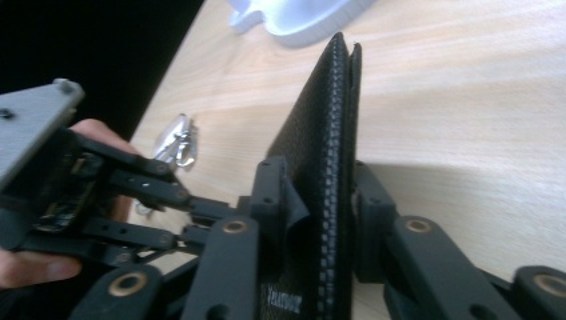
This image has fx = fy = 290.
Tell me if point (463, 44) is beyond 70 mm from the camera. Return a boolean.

True

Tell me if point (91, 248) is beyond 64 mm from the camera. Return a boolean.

True

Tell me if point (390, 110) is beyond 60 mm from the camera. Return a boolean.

True

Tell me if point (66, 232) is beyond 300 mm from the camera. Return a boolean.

False

